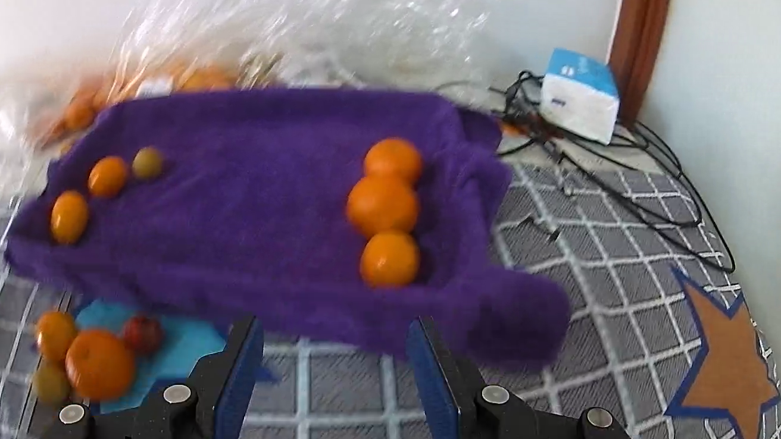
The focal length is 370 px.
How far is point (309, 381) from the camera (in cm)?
17.2
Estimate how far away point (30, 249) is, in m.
0.188
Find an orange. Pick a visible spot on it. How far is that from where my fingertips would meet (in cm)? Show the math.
Where the fingertips would meet: pixel (338, 332), depth ≈ 12.9 cm
Orange: pixel (383, 203), depth ≈ 20.3 cm
Forward = object depth − fingertip depth = 20.3 − 12.9 = 7.4 cm
Right of the fingertips ≈ 2.5 cm
Down from the fingertips ≈ -5.2 cm
Total distance = √(forward² + right² + down²) = √(7.4² + 2.5² + (-5.2)²) = 9.4 cm
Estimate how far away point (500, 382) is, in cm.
16.2
